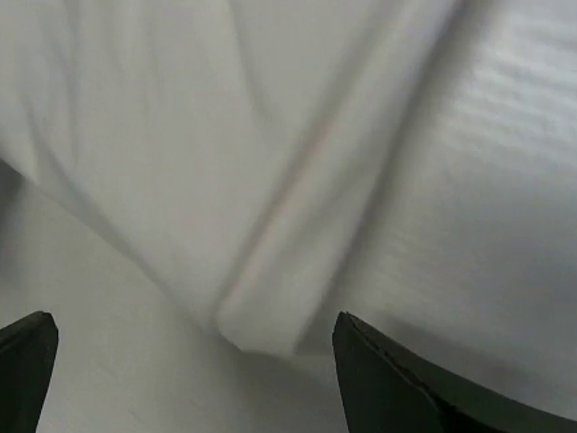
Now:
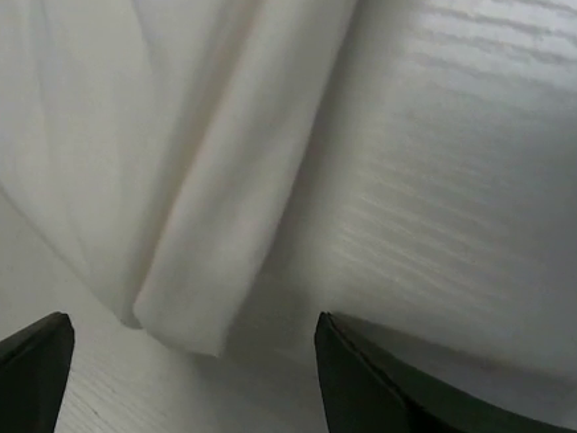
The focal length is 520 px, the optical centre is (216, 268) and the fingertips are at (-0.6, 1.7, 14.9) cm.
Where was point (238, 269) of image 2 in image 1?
[312, 286]
